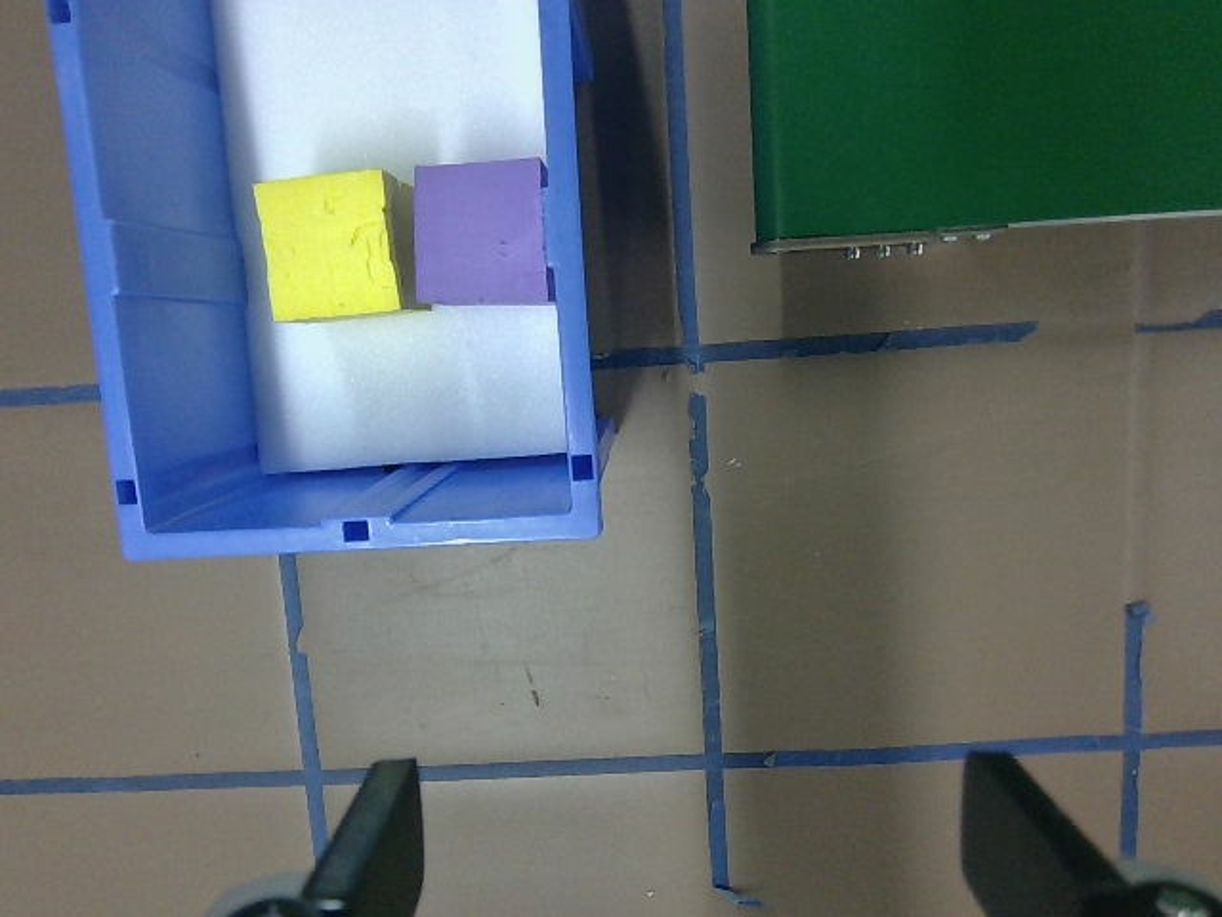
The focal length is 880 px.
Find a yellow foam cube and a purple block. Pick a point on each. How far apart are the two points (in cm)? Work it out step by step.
Yellow foam cube: at (337, 230), depth ~ 38.9 cm
Purple block: at (482, 253), depth ~ 38.5 cm
Offset across the image ~ 6.5 cm
Depth offset = 38.9 - 38.5 = 0.4 cm
Distance = sqrt(offset across the image**2 + depth offset**2) = sqrt(6.5**2 + 0.4**2) = 6.5 cm
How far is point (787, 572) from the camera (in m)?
0.496
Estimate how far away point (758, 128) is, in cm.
39.9
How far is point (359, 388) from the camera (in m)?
0.454
